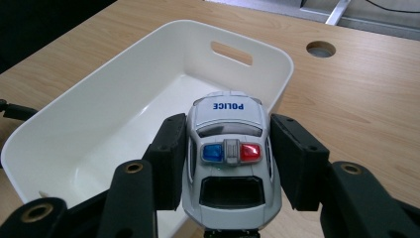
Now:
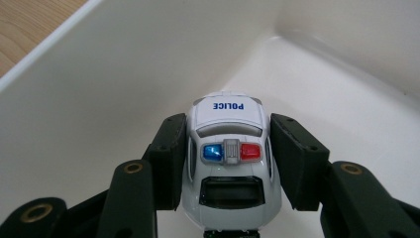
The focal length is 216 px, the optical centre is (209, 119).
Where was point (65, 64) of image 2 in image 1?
[107, 71]
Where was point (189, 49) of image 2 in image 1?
[144, 74]
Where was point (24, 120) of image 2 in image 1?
[95, 84]
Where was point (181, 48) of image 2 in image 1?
[141, 73]
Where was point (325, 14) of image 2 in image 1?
[198, 64]
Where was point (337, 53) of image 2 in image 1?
[207, 78]
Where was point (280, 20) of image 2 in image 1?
[185, 68]
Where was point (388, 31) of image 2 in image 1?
[215, 67]
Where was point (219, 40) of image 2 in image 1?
[156, 73]
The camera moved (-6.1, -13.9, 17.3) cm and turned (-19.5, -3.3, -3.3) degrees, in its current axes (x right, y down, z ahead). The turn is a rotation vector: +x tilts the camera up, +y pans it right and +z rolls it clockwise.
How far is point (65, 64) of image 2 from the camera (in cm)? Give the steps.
Same point in image 1: (107, 71)
Lens distortion: small
Corrected for the turn = (107, 71) rotated by (19.5, 3.3, 3.3) degrees = (113, -20)
Disparity in y = -20 − 64 = -84 px
Pixels from centre = -20 − 119 = -139 px
Depth = (focal length × move down − pixels from centre × move ahead) / disparity = (216 × (-13.9) − (-139) × 17.3) / (-84) = (-3002.4 − (-2404.7)) / (-84) = -597.7 / (-84) = 7.1 cm
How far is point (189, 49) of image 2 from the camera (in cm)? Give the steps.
Same point in image 1: (144, 74)
Lens distortion: small
Corrected for the turn = (144, 74) rotated by (19.5, 3.3, 3.3) degrees = (154, -15)
Disparity in y = -15 − 49 = -64 px
Pixels from centre = -15 − 119 = -134 px
Depth = (focal length × move down − pixels from centre × move ahead) / disparity = (216 × (-13.9) − (-134) × 17.3) / (-64) = (-3002.4 − (-2318.2)) / (-64) = -684.2 / (-64) = 10.7 cm
